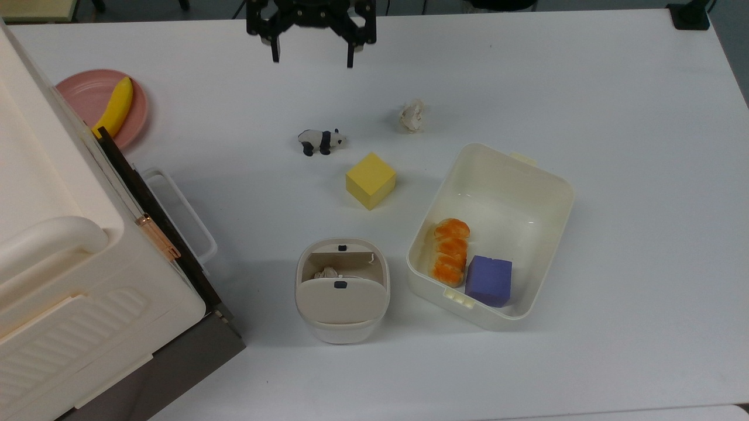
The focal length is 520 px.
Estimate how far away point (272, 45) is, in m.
0.629
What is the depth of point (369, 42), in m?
0.621
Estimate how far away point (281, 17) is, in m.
0.601
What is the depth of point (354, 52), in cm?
64.2
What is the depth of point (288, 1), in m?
0.570
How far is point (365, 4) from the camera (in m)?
0.574
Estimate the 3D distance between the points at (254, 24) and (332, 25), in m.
0.090
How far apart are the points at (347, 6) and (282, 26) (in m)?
0.078
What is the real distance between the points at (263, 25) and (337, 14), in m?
0.092
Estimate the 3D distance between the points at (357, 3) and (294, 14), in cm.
7.1
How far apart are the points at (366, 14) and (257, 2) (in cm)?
11.9
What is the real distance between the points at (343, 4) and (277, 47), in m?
0.113
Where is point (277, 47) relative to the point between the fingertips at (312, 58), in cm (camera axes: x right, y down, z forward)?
-4.2, -0.9, -1.9
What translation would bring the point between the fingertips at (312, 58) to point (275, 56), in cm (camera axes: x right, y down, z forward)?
-4.4, 0.2, -1.7
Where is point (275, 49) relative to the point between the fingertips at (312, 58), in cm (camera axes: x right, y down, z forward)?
-4.2, -0.3, -2.6
